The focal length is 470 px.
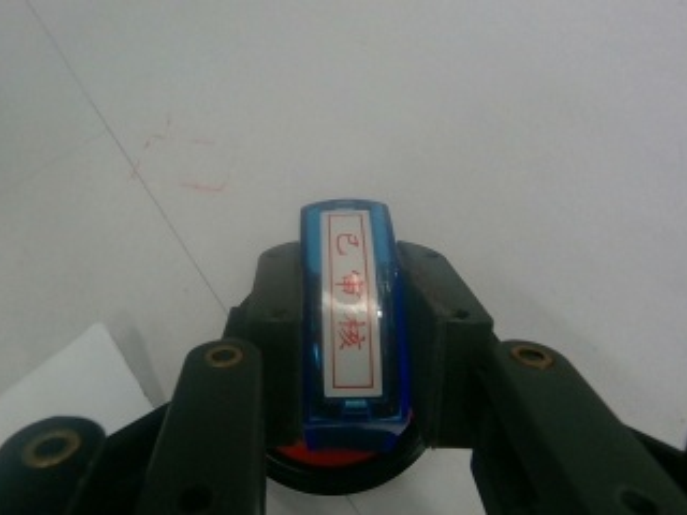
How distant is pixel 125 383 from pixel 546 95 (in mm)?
191

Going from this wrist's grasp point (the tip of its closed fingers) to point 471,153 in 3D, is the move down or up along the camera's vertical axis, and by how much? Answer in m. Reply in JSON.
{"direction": "up", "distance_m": 0.046}

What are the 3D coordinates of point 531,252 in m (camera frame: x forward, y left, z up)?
(0.163, -0.063, 0.002)

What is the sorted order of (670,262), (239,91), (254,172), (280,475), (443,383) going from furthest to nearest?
(239,91), (254,172), (670,262), (280,475), (443,383)

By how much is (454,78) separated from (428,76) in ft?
0.035

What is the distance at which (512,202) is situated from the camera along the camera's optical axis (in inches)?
6.78

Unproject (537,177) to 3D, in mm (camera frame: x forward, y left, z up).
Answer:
(176, -70, 29)

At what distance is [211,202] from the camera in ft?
0.592

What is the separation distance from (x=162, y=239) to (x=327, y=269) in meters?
0.108

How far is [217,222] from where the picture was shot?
177mm

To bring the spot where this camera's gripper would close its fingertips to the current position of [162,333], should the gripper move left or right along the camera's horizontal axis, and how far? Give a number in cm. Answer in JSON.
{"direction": "left", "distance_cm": 6.3}

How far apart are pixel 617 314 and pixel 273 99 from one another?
0.503 feet

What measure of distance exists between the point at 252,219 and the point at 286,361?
0.355ft

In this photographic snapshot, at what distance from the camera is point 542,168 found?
0.583 feet

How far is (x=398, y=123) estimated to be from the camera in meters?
0.192

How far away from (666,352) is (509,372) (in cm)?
10.5

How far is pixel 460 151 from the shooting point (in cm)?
18.4

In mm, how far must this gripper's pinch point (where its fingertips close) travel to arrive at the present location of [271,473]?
58

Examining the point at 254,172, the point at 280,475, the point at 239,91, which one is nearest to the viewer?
the point at 280,475

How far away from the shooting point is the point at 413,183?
178mm

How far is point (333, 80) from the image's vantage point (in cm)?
20.5

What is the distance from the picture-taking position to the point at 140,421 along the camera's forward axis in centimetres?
6.6

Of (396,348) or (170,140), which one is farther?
(170,140)

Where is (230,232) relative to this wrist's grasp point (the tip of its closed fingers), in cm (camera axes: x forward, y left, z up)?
(6.1, 4.2, 1.6)

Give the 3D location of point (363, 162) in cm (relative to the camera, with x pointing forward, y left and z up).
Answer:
(18.4, -0.8, 3.7)

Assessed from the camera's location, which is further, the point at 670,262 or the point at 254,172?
the point at 254,172
